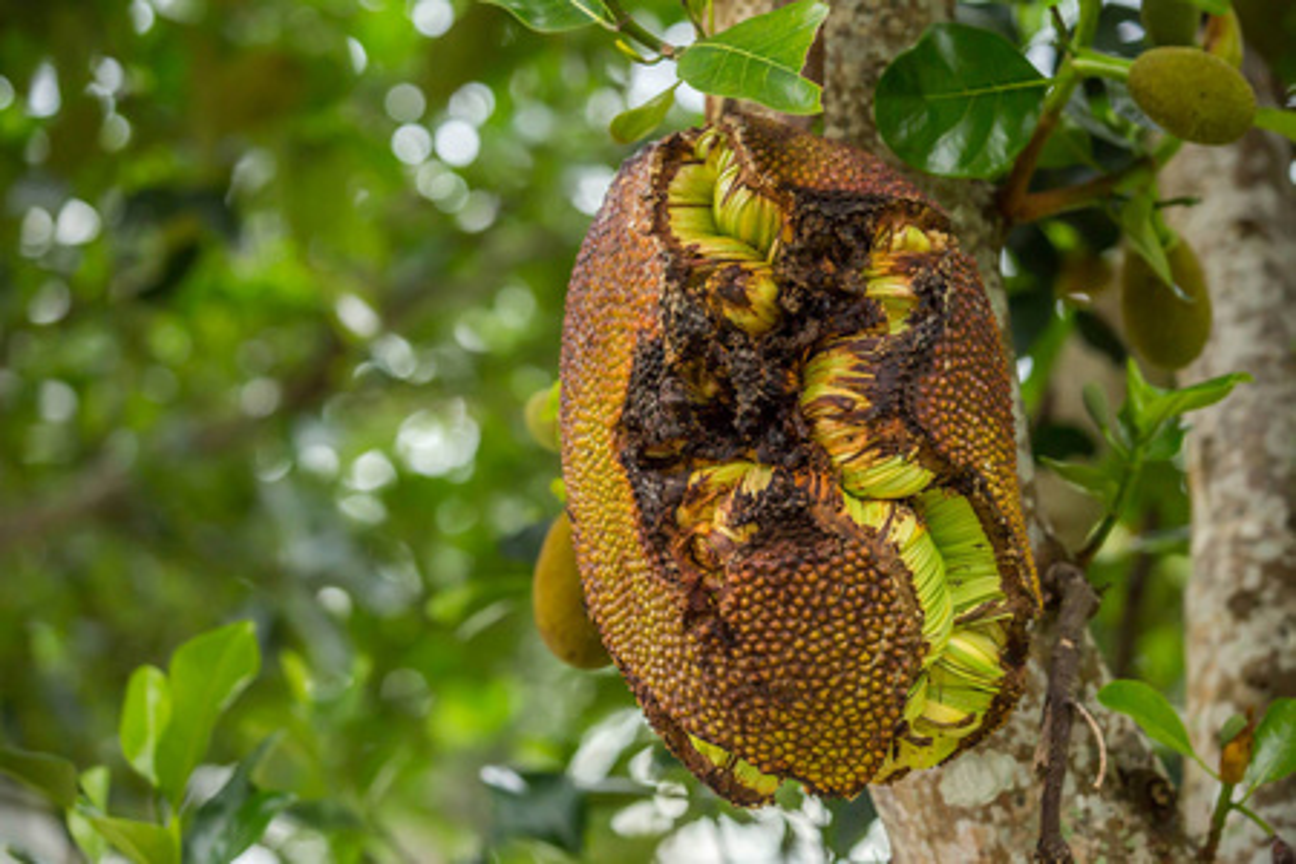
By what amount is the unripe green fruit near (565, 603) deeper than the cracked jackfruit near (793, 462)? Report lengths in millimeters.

246mm

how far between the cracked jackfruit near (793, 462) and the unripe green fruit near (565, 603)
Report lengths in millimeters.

281mm

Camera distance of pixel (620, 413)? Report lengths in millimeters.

939mm

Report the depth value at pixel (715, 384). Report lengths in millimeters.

936mm

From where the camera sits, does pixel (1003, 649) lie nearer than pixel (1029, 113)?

yes

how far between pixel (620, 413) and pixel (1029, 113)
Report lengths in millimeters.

322mm

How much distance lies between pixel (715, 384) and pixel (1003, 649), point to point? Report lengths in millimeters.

173mm

